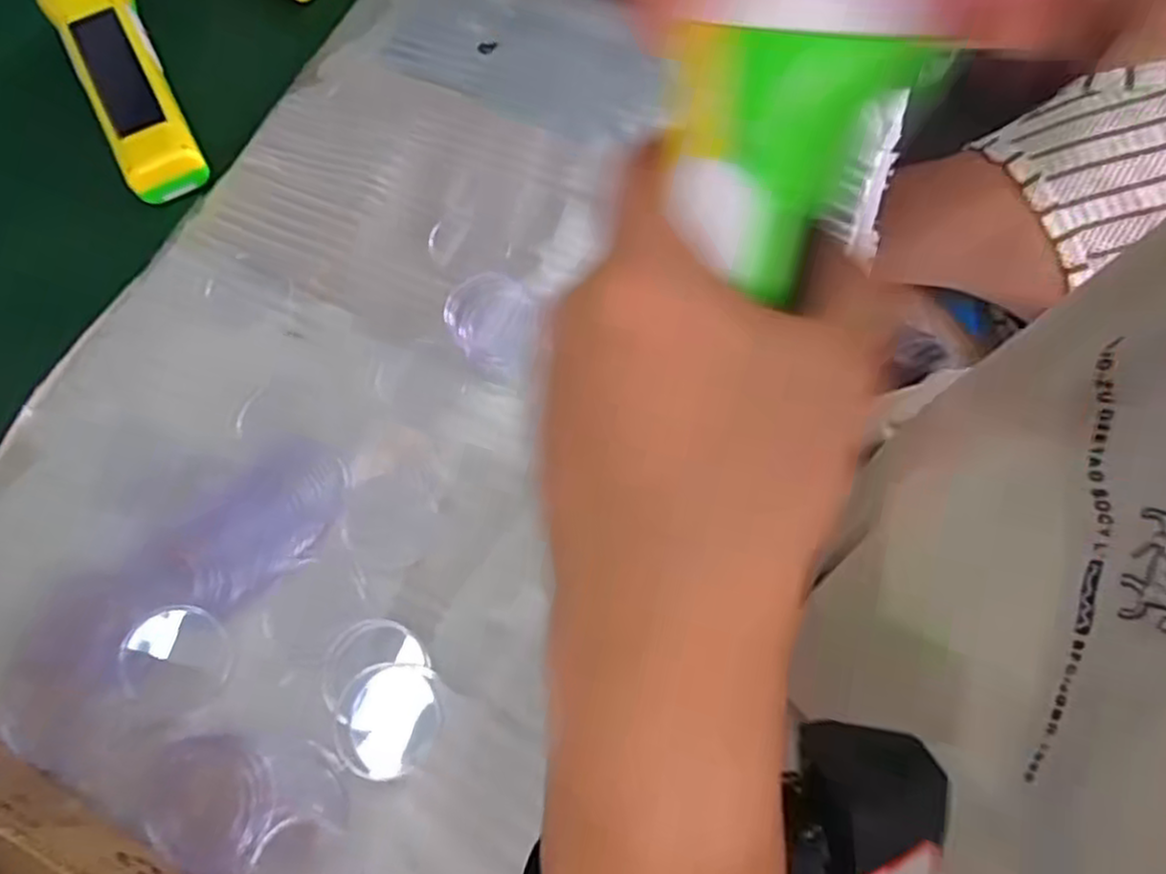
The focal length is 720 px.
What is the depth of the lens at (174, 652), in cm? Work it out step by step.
Opposite edges: (118, 658), (231, 658)
True size ≈ 4.8 cm
Size in the image = 231 − 118 = 113 px
Depth = focal length × true size ÷ size in the image = 720 × 4.8 ÷ 113 = 30.6 cm
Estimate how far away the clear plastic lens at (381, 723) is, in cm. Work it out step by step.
Opposite edges: (387, 662), (387, 784)
True size ≈ 5.0 cm
Size in the image = 784 − 662 = 122 px
Depth = focal length × true size ÷ size in the image = 720 × 5.0 ÷ 122 = 29.5 cm
